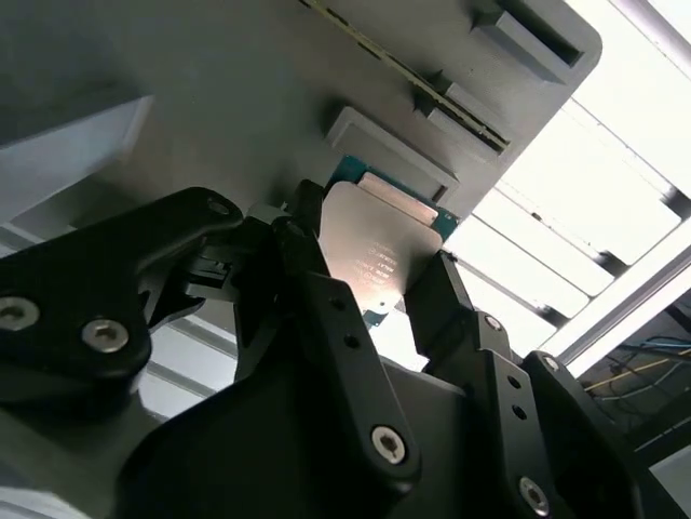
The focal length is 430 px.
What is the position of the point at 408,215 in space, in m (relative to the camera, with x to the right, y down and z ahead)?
(0.021, -0.013, 0.138)

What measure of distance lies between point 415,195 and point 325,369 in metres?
0.082

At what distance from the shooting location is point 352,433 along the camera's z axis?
0.061 metres

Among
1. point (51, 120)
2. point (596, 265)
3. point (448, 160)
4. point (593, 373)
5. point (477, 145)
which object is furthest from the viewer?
point (593, 373)

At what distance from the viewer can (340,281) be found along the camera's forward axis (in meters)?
0.095

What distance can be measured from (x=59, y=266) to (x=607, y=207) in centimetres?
21.8

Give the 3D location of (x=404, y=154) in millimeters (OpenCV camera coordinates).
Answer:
(24, -41, 172)

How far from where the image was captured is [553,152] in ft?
0.621

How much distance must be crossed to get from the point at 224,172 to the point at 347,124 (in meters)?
0.060

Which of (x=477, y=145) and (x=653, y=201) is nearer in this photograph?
(x=477, y=145)

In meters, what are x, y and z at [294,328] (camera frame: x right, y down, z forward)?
(-0.010, 0.014, 0.085)

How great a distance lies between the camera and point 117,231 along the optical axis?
0.082 metres

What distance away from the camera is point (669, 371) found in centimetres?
131.9

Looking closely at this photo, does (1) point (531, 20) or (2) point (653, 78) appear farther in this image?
(2) point (653, 78)

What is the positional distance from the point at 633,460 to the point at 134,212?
0.115 meters

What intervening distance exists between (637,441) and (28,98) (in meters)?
1.816

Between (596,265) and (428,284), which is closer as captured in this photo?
(428,284)

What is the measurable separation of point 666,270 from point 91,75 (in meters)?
0.283

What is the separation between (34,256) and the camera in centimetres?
6.8

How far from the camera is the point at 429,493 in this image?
64 mm

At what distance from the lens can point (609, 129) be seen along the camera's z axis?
7.25 inches

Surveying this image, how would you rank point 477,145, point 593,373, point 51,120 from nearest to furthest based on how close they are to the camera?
point 51,120 → point 477,145 → point 593,373

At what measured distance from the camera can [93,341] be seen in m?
0.060
